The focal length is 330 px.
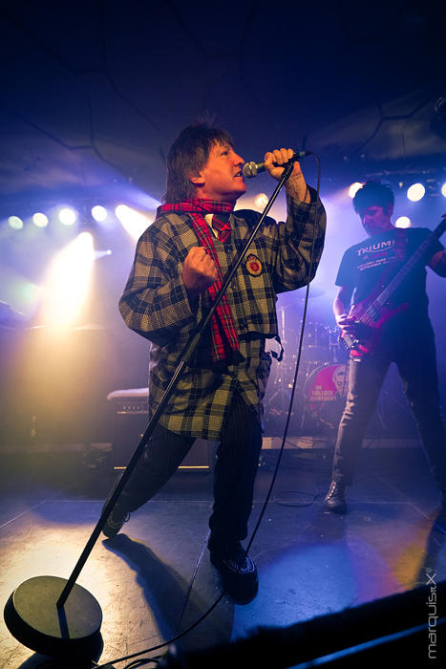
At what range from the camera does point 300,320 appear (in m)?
5.02

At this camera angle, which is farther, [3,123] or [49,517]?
[3,123]

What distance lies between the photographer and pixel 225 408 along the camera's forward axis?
1391mm

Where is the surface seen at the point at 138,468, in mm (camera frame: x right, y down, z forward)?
(-384, 613, 1515)

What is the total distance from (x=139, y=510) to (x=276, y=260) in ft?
6.34

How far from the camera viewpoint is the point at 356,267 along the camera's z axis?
8.84 feet

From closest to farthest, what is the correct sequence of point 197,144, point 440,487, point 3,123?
1. point 197,144
2. point 440,487
3. point 3,123

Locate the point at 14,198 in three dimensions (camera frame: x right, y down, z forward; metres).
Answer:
(-3.33, -2.17, 5.30)

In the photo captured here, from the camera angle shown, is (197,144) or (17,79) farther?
(17,79)

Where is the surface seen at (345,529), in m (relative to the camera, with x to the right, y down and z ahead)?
(0.73, 1.17, 1.99)

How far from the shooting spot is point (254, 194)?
530cm

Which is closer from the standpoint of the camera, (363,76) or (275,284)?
(275,284)

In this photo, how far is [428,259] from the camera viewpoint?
2.41m

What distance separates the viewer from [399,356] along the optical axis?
90.7 inches

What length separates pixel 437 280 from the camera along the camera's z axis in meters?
5.05

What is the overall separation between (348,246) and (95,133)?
4001mm

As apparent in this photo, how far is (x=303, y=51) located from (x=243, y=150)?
156 centimetres

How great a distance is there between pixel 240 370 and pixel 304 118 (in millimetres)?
3621

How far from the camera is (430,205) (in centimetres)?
511

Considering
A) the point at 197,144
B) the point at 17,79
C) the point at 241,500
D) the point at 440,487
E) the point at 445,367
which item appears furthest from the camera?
the point at 445,367

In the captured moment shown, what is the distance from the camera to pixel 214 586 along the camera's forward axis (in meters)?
1.45

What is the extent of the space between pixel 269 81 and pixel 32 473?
15.0 feet

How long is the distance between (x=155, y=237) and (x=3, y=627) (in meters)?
1.61
